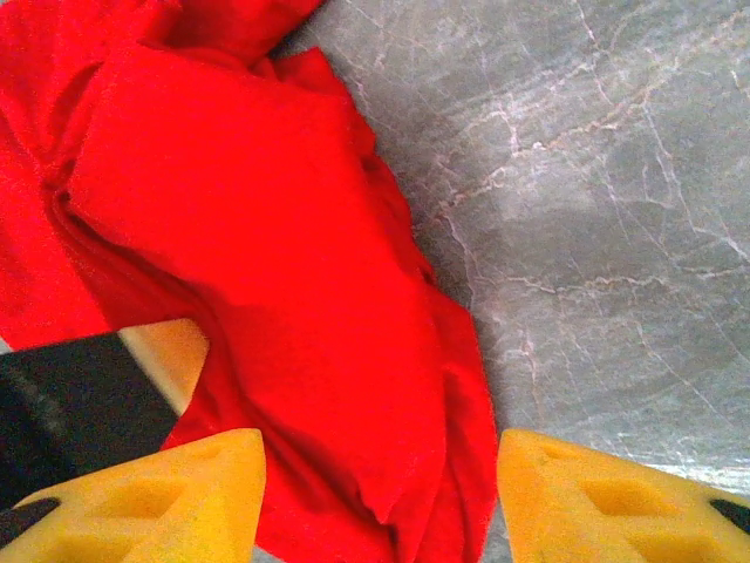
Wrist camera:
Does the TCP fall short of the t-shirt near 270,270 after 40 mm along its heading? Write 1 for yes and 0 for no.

1

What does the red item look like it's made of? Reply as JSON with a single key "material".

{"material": "fabric"}

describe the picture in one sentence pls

A crumpled red cloth lies on a grey marble-look surface, with two yellow gripper fingers at the bottom and a black object with a yellow-orange end at the left.

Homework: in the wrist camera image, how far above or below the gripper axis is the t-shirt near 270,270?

8 mm up

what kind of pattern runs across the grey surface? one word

veined

